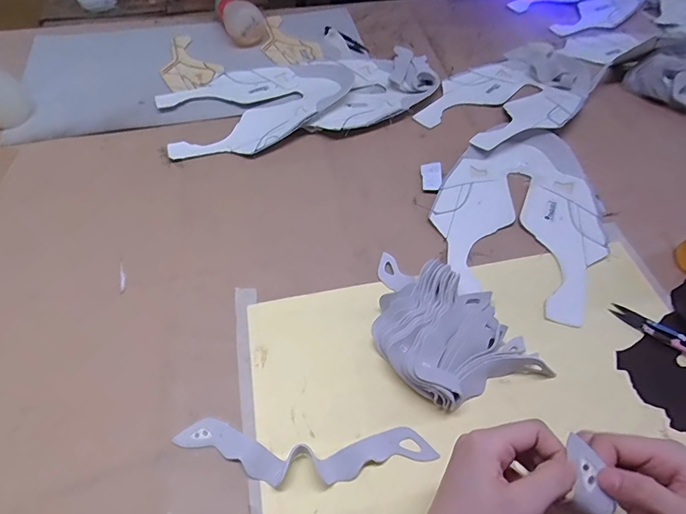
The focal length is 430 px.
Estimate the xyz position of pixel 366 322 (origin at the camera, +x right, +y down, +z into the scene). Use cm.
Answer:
(2.4, 6.9, 44.4)

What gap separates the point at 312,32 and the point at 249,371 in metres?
0.63

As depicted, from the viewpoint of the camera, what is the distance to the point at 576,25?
804 mm

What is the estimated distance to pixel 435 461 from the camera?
369mm

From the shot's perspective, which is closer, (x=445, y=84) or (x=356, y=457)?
(x=356, y=457)

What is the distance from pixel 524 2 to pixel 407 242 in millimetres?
680

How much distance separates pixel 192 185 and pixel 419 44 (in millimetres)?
504

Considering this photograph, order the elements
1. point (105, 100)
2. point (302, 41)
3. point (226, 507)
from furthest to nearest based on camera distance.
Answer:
point (302, 41) → point (105, 100) → point (226, 507)

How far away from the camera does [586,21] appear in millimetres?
815

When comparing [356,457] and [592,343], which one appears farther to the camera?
[592,343]

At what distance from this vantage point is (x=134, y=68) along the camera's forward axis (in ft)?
2.28

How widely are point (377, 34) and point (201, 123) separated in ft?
1.22

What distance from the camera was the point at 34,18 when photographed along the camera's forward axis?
1934 mm

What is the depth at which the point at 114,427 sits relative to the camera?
386 mm

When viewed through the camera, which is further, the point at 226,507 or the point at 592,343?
the point at 592,343

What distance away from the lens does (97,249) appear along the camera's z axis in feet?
1.63

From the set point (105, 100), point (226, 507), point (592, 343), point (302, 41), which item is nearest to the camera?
point (226, 507)

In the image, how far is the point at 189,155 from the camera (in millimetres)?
584

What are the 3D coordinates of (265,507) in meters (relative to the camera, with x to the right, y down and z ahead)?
(-0.063, 0.204, 0.349)

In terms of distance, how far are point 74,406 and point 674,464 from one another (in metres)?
0.47

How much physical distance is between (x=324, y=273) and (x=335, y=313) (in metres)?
0.05

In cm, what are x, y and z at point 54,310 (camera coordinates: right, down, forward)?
(-30.8, 5.7, 45.7)

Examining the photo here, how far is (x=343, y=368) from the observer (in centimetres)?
41.7
